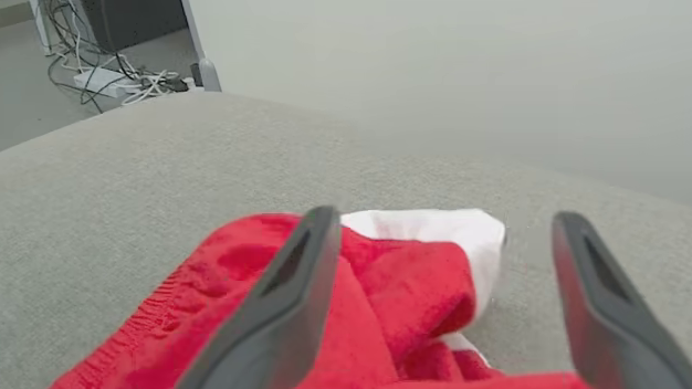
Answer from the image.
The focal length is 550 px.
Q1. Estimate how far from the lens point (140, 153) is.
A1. The depth is 49.8 centimetres.

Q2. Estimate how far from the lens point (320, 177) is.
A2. The depth is 41.7 centimetres.

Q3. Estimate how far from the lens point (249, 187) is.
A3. The depth is 41.4 centimetres.

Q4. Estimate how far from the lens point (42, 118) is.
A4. The depth is 196.2 centimetres.

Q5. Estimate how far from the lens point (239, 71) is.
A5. The depth is 109.9 centimetres.

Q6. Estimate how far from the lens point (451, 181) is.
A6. The depth is 39.4 centimetres.

